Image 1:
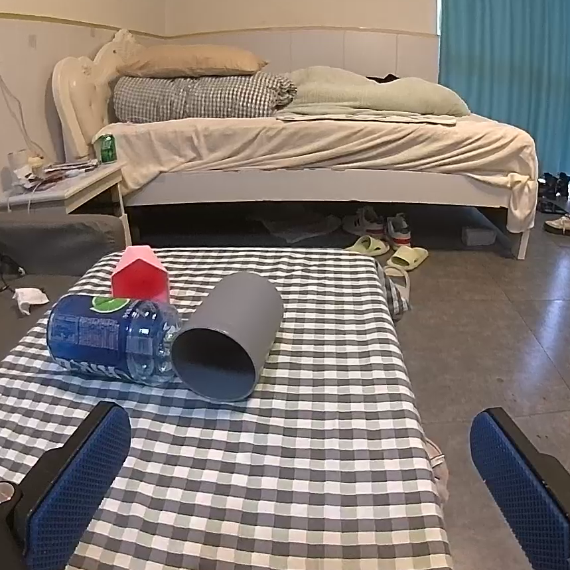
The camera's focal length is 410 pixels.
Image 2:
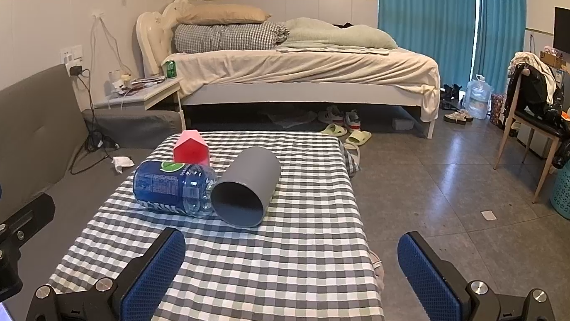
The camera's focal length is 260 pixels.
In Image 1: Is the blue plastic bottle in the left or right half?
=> left
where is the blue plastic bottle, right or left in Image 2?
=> left
